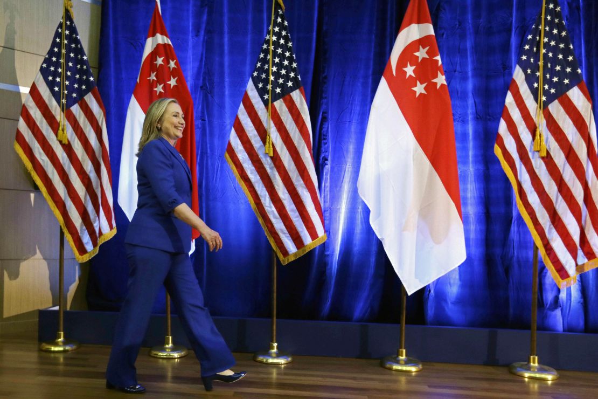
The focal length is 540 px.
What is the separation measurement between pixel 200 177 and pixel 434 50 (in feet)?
6.59

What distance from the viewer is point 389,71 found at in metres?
3.49

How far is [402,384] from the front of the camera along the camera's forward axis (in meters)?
3.06

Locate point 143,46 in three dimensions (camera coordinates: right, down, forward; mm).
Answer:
(-1293, -1271, 4441)

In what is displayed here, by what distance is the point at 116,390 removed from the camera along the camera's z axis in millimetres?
2801

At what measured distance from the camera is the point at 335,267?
162 inches

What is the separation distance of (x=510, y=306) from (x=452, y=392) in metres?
1.22

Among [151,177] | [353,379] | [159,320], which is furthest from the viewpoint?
[159,320]

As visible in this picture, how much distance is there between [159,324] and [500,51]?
126 inches

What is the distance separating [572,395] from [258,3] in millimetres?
3486

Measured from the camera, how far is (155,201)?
272cm

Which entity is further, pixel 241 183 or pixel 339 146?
pixel 339 146

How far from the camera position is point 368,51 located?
4.15 metres

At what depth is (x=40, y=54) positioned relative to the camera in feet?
14.1

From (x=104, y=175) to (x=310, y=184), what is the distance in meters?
1.46

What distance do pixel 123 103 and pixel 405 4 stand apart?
7.87 ft

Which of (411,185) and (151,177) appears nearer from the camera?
(151,177)

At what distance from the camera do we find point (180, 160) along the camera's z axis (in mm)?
2828

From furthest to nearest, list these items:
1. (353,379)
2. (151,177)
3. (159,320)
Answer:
(159,320) > (353,379) > (151,177)

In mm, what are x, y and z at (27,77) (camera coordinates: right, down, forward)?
(-2142, -962, 4223)

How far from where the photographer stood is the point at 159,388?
287 centimetres

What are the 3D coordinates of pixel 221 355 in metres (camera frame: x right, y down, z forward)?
(-0.41, 0.82, 2.81)

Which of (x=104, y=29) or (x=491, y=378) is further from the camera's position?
(x=104, y=29)
